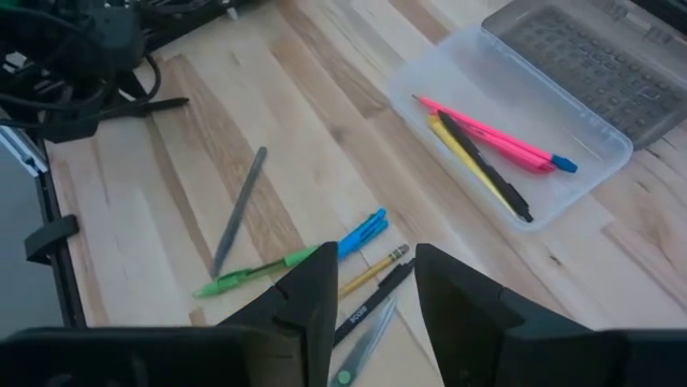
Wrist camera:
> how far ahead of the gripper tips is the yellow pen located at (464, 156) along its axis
Around 10.0 in to go.
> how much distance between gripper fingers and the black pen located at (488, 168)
11.0 in in a straight line.
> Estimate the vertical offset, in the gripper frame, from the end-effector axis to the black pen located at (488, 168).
In the tool frame, the vertical correction needed to align with the black pen located at (488, 168) is 1.6 in down.
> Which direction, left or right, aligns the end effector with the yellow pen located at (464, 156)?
Confirmed: right.
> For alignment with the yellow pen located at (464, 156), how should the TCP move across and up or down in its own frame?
Move 4.5 in to the right and 1.3 in down.
